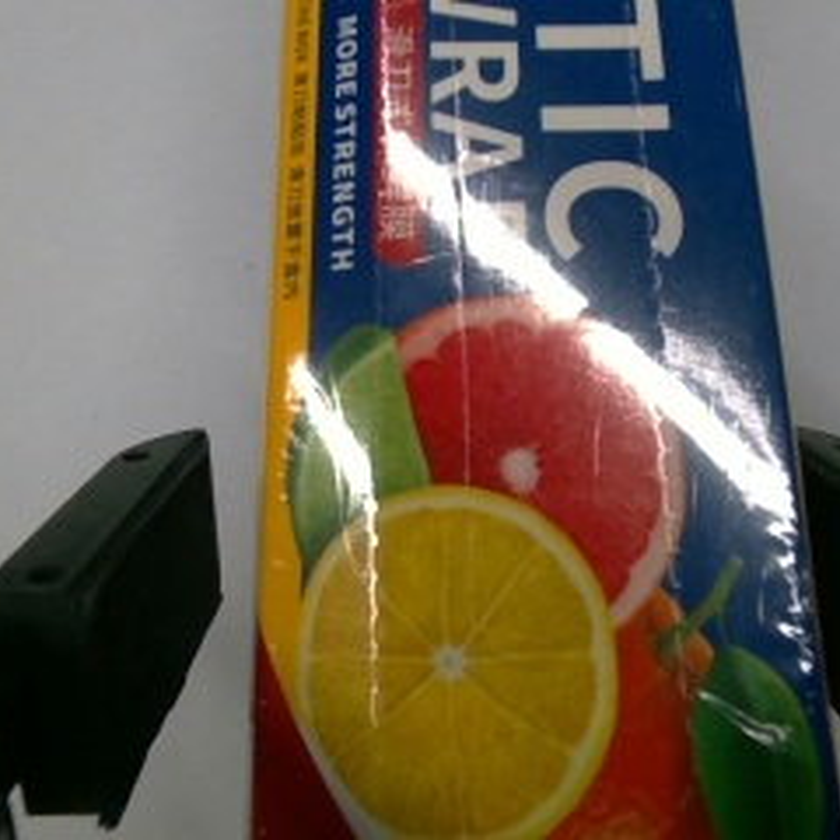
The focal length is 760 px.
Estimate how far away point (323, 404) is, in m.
0.077
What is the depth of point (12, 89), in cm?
15.3
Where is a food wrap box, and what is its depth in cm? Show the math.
Pixel: (540, 659)
Edge pixels: (267, 420), (789, 420)
Size in the image = 789 - 267 = 522 px
Actual size ≈ 5.1 cm
Distance from the camera = focal length * actual size / size in the image = 760 * 5.1 / 522 = 7.4 cm
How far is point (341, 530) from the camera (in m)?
0.074
